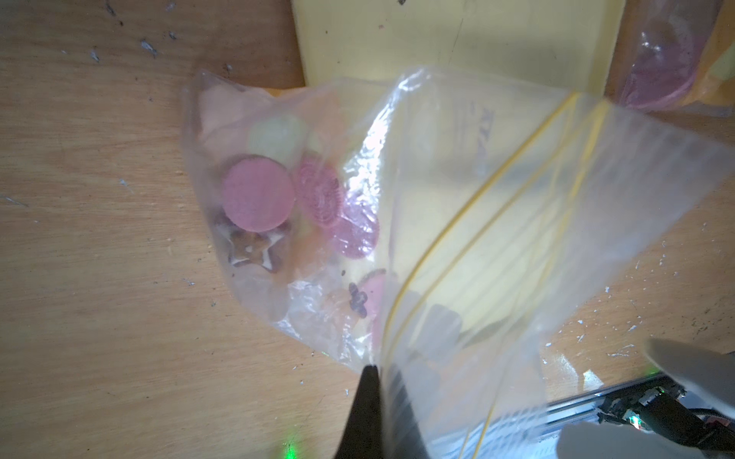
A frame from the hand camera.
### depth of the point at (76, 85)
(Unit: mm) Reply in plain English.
The point at (76, 85) is at a depth of 131 mm.

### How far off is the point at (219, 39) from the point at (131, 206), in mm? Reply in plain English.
The distance separating the point at (131, 206) and the point at (219, 39) is roughly 107 mm.

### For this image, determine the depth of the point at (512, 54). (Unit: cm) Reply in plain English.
From where the picture was taken, the point at (512, 54) is about 18.2 cm away.

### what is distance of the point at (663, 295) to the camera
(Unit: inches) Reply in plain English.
Along the camera's viewing axis, the point at (663, 295) is 14.8 in out.

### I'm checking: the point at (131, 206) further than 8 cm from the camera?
Yep

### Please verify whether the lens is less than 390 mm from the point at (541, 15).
Yep

